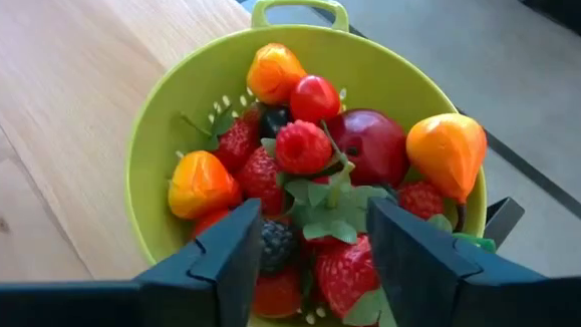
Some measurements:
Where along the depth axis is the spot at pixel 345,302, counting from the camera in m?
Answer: Approx. 0.111 m
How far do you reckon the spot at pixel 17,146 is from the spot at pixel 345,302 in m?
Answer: Approx. 0.215 m
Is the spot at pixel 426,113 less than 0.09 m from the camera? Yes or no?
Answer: No
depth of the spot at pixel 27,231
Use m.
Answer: Approx. 0.314 m
